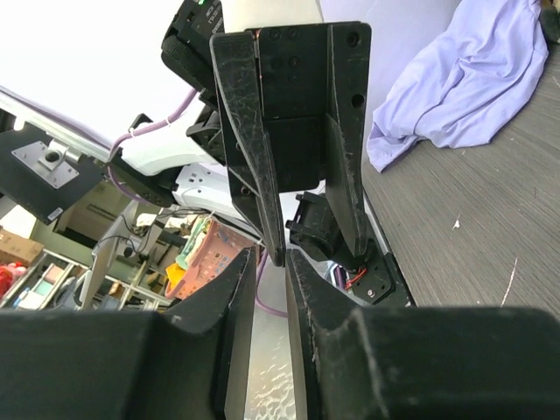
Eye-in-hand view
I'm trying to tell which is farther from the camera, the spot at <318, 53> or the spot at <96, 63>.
The spot at <96, 63>.
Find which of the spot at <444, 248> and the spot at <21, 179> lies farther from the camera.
The spot at <21, 179>.
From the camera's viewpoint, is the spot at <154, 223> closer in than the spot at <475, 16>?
No.
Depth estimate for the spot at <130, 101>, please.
737 mm.
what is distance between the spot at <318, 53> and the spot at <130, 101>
658 mm.
